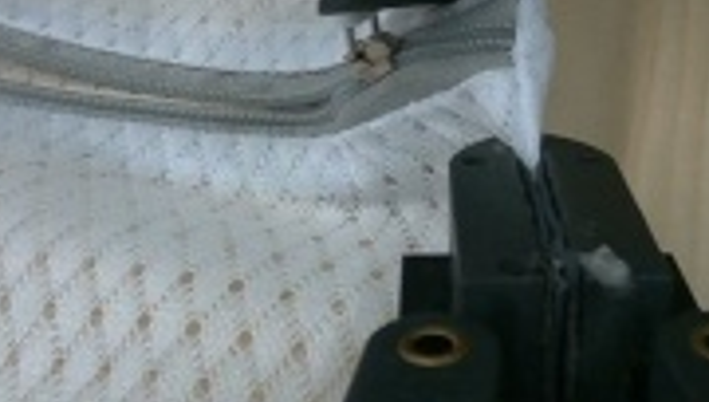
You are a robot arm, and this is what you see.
The zipper located at 112,80 is how far from the camera? Measure in centimetres. No need to be exact. 15 centimetres.
Give the depth of the metal slider located at 376,61 relative to the camera. Measure in centimetres. No need to be exact. 13 centimetres.
the depth at the point at 72,112? Measure in centimetres. No need to be exact. 15 centimetres.
